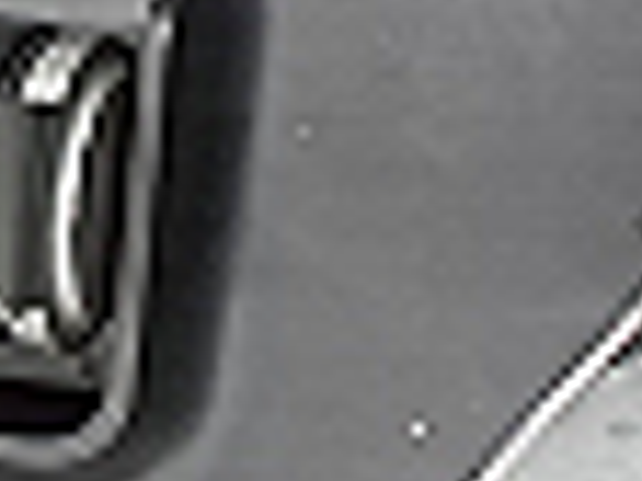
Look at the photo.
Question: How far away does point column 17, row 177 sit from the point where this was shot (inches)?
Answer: 12.7

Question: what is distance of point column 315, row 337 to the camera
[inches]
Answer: 15.9

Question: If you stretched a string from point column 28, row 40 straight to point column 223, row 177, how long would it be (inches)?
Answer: 3.8

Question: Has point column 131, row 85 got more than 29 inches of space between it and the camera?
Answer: no

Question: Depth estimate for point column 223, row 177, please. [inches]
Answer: 16.0

